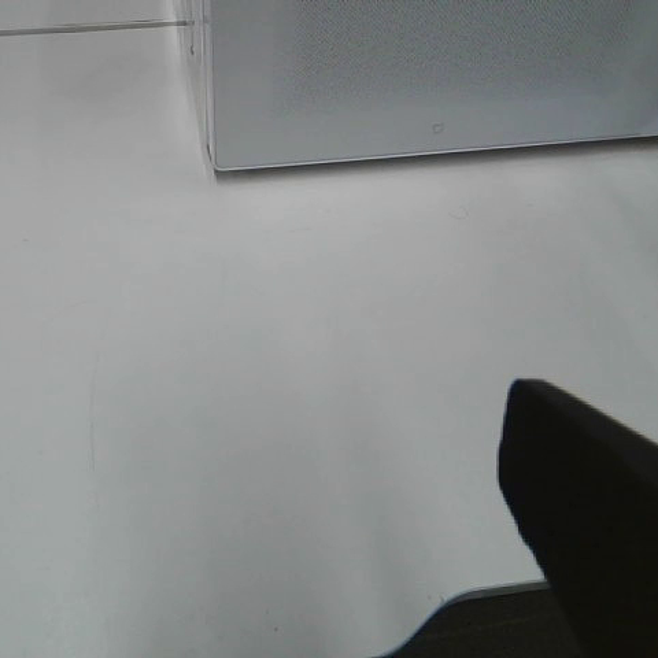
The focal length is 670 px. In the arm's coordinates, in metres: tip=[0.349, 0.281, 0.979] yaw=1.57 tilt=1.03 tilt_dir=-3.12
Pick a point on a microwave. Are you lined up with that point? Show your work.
Microwave: at (302, 81)
Going straight down, the gripper lands: below the image
Gap right in the image ≈ 0.043 m
Gap up in the image ≈ 0.360 m
Image right, in the arm's axes = (cos(yaw), sin(yaw)) = (cos(1.57), sin(1.57)) = (0.001, 1.000)
Image up, in the arm's axes = (-sin(yaw), cos(yaw)) = (-1.000, 0.001)
Move = gap right × image right + gap up × image up = 0.043 × (0.001, 1.000) + 0.360 × (-1.000, 0.001) = (-0.360, 0.043) m
Goal = tip + move = (0.349, 0.281) + (-0.360, 0.043) = (-0.011, 0.324) m
Distance to move = √((-0.360)² + 0.043²) = 0.363 m
Lined up (within 0.02 m)? 0.363 ≥ 0.02, so no
